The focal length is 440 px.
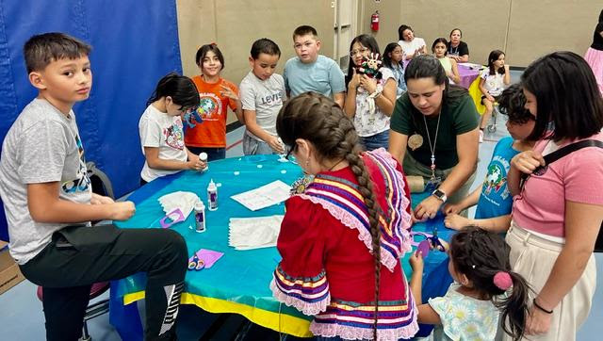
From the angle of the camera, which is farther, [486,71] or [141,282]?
[486,71]

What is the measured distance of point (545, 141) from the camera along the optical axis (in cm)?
154

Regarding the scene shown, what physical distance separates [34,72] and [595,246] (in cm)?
220

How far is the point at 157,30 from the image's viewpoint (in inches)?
174

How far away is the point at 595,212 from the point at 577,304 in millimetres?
421

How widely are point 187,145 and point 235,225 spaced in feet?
5.04

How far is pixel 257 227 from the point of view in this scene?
2.12m

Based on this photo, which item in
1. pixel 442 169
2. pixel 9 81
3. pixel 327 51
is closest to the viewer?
pixel 442 169

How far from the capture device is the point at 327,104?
4.38 feet

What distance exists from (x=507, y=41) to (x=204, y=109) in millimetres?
10050

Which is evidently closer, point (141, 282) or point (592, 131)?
point (592, 131)

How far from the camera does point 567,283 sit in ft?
4.64

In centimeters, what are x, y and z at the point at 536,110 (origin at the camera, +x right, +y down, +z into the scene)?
(76, -19, 143)

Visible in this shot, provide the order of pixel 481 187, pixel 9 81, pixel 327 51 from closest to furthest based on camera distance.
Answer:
1. pixel 481 187
2. pixel 9 81
3. pixel 327 51

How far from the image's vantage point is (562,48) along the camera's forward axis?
10.8m

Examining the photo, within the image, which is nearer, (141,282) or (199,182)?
(141,282)

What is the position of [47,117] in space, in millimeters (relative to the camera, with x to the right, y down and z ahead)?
(-892, -187, 1548)

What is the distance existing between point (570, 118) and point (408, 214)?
58 centimetres

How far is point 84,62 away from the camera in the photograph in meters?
1.70

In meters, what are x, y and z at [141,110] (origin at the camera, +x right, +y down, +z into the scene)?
(-1.57, -0.59, 4.33)

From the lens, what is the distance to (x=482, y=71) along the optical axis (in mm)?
6426

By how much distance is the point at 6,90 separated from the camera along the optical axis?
2.99 metres

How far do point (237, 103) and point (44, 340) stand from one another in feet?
6.61
